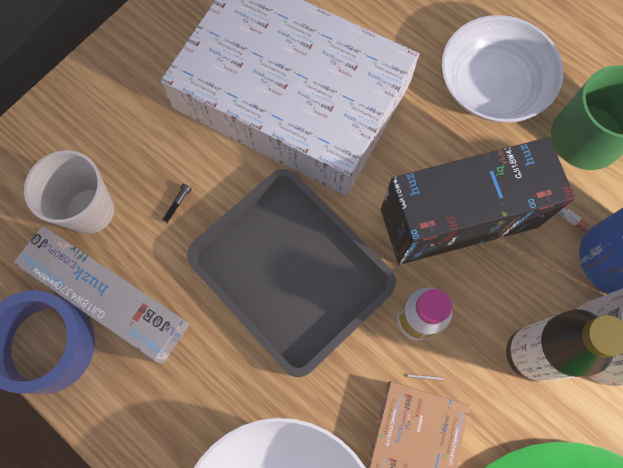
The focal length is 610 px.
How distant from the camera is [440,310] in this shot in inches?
21.51

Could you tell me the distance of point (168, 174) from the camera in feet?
2.21

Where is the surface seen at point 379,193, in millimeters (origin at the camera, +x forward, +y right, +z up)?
(670, 74, 44)

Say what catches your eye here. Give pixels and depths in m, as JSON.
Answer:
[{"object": "box", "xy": [102, 294], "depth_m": 0.602}, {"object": "bolt", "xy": [176, 202], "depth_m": 0.656}, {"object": "bottle", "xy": [566, 346], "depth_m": 0.497}]

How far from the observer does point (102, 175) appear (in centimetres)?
67.4

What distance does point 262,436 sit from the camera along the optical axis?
0.57 meters

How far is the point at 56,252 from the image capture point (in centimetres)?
61.4

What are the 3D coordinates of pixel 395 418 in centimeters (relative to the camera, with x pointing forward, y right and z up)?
(58.0, 7.8, -17.3)

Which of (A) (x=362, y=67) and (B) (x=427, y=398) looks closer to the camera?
(B) (x=427, y=398)

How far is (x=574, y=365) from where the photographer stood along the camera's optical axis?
1.640 feet

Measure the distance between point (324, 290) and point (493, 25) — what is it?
356mm

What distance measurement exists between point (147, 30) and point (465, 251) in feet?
1.48

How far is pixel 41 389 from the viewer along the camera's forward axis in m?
0.57

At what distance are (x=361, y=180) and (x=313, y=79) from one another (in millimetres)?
121

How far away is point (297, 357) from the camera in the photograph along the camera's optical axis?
2.030 ft

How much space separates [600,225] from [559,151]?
10.5 centimetres

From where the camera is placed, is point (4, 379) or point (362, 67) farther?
point (362, 67)
